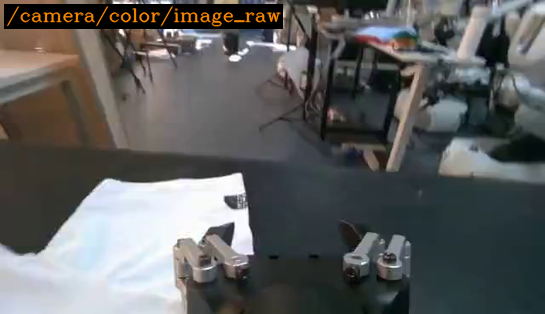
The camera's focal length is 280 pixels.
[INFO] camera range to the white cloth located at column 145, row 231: 11.5 in
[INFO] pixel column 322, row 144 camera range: 92.2 in
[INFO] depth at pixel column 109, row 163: 15.8 in
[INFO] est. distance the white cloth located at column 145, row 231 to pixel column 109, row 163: 6.6 in
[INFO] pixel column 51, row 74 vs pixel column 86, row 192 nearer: Pixel column 86, row 192
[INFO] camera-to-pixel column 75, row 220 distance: 11.9 in
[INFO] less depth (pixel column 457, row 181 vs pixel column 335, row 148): Pixel column 457, row 181
